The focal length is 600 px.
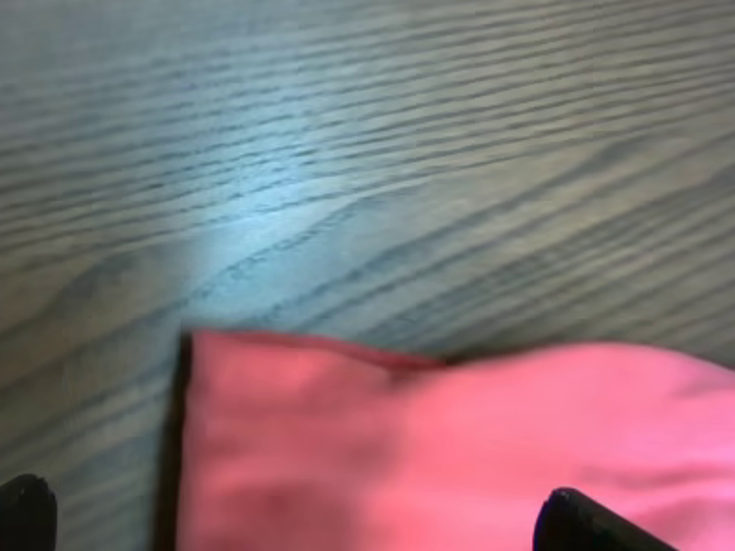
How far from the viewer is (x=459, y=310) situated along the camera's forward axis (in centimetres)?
21.3

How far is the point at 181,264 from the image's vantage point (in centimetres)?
18.1

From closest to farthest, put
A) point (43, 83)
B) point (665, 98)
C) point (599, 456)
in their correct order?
point (43, 83) → point (599, 456) → point (665, 98)

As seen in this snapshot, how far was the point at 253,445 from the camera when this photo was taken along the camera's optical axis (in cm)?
17.9

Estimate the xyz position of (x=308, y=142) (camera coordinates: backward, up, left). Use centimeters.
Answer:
(-19.4, 4.3, 1.9)

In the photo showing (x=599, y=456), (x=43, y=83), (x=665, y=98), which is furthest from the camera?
(x=665, y=98)

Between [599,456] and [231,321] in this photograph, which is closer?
[231,321]

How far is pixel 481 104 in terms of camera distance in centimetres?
21.4

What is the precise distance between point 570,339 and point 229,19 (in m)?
0.16

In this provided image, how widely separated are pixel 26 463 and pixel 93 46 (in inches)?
4.97

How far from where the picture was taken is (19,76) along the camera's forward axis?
0.17m

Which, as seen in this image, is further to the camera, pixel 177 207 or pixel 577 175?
pixel 577 175

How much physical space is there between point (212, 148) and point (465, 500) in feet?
0.45

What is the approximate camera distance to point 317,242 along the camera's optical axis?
7.70 inches

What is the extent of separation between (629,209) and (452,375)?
0.10 m

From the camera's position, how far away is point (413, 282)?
207 mm

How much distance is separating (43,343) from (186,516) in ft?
0.22

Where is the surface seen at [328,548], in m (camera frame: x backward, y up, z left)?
(-0.183, -0.085, 0.012)

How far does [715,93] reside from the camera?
9.68 inches

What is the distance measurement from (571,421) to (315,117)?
5.15 inches

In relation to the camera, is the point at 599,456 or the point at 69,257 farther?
the point at 599,456

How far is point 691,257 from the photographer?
245 mm

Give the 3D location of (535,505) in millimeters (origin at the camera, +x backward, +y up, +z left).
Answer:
(-203, -77, -55)
